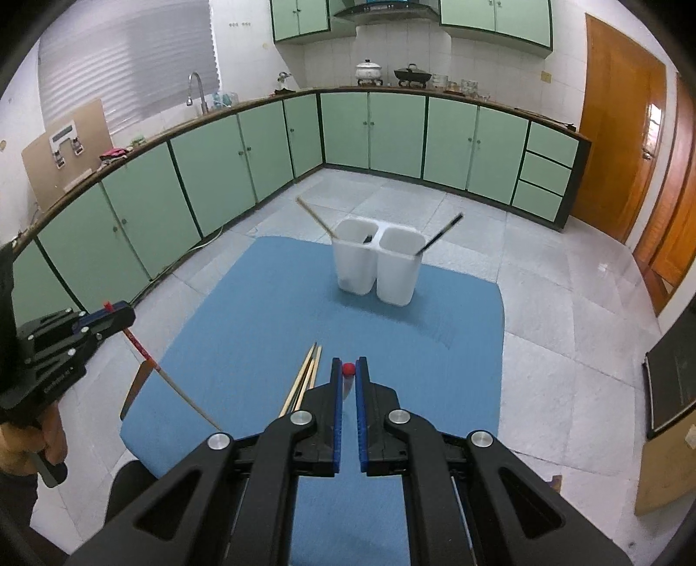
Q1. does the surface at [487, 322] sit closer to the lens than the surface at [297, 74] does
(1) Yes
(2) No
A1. (1) Yes

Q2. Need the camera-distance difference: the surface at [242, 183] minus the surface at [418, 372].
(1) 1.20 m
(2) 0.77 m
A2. (1) 1.20 m

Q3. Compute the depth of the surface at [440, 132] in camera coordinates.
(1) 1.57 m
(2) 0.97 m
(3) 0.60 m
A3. (1) 1.57 m

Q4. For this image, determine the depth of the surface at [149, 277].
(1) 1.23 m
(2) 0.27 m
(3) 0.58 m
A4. (1) 1.23 m

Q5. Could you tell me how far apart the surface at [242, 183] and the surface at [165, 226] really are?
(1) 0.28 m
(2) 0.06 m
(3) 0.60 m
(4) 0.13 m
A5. (3) 0.60 m

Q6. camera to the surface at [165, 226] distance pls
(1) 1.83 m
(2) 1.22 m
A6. (2) 1.22 m

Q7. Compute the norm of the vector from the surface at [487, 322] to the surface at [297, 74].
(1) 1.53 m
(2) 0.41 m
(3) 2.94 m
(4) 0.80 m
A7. (3) 2.94 m

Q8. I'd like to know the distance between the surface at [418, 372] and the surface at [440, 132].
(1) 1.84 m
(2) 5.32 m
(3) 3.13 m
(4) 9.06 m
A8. (1) 1.84 m

